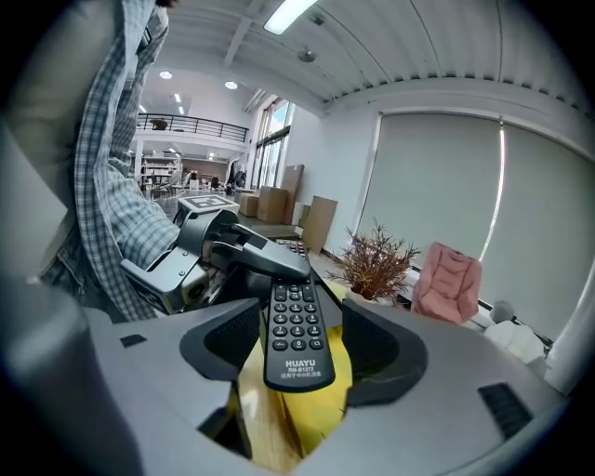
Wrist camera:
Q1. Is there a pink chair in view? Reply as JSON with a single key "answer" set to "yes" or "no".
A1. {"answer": "yes"}

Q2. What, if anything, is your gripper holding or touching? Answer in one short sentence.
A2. A black remote control is between my gripper's jaws.

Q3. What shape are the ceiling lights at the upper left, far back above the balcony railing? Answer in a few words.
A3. Small and round

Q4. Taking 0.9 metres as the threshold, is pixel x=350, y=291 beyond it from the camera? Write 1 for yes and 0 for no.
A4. 0

